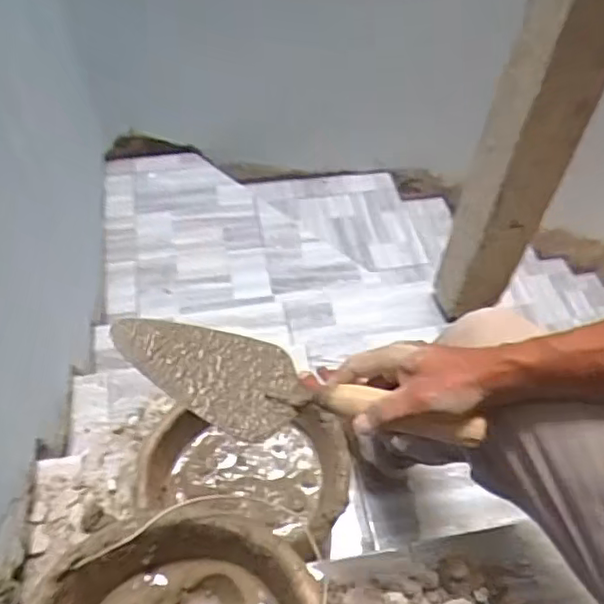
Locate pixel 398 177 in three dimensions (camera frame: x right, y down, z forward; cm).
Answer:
(40.2, -51.8, 257.8)

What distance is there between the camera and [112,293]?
178.4 cm

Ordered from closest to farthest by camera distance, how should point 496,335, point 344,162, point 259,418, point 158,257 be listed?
point 259,418 < point 158,257 < point 344,162 < point 496,335

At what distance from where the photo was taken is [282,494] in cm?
79.2

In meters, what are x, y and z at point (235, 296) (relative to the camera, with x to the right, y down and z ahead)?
(-0.197, -0.016, 1.832)

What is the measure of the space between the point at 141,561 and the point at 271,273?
1.404 m

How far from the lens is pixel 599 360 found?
0.424 m

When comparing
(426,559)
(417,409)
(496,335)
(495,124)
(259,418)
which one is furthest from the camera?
(496,335)

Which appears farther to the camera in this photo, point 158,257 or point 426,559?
point 158,257

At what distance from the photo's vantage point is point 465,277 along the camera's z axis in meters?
1.433

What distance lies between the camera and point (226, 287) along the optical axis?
184.6 cm

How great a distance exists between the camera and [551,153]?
1.170 meters

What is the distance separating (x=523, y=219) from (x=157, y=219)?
1.156 m

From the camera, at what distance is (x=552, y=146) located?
115.9cm

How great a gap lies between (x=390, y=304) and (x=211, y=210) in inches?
29.18

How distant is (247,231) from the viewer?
77.97 inches

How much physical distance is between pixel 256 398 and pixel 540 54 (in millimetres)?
816

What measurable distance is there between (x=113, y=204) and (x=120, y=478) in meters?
1.271

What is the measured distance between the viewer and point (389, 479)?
0.905 m

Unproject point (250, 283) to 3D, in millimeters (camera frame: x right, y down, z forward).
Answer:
(-156, -56, 1871)

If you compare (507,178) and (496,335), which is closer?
(507,178)

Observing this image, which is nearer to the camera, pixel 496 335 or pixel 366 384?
pixel 366 384

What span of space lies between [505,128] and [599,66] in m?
0.187
